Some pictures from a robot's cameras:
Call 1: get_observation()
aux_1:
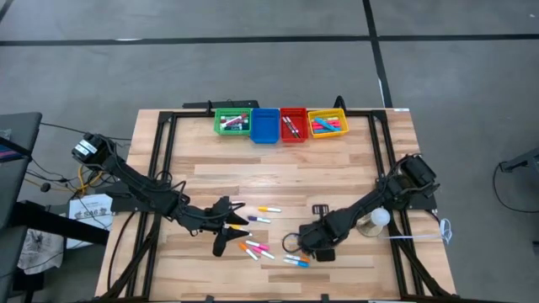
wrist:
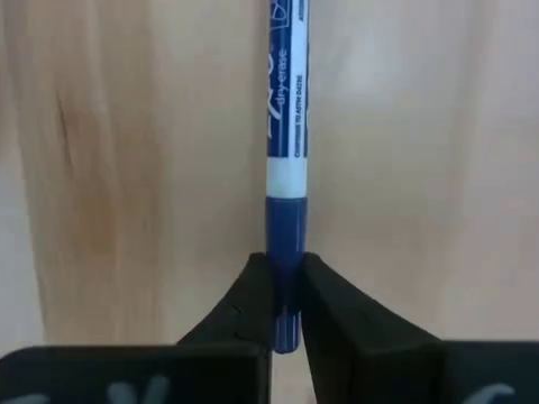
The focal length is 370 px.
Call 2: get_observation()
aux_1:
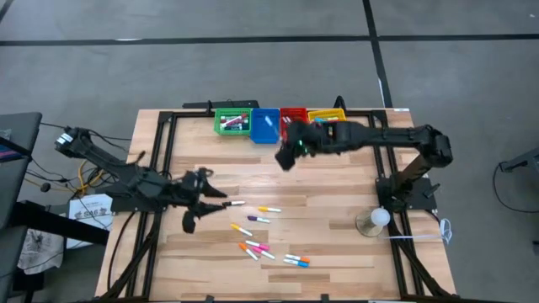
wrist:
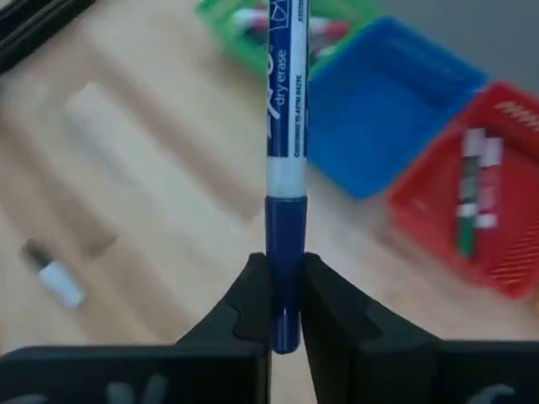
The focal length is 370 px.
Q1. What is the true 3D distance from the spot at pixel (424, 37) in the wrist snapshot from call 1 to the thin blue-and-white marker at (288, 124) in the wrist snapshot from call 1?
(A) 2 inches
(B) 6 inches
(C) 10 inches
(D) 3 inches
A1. (A)

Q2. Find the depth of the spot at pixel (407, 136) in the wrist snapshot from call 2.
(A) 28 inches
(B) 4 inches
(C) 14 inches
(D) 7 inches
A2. (C)

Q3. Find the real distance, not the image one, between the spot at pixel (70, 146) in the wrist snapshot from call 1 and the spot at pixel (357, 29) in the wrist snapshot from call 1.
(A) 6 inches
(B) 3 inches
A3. (B)

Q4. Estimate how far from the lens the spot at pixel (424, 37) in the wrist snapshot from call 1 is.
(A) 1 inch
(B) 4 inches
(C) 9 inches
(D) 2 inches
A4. (B)

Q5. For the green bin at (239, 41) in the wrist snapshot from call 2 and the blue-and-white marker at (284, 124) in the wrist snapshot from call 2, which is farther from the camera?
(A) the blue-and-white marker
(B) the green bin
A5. (B)

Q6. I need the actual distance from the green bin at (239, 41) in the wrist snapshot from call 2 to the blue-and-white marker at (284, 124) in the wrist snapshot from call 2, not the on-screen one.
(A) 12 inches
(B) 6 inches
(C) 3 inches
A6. (A)

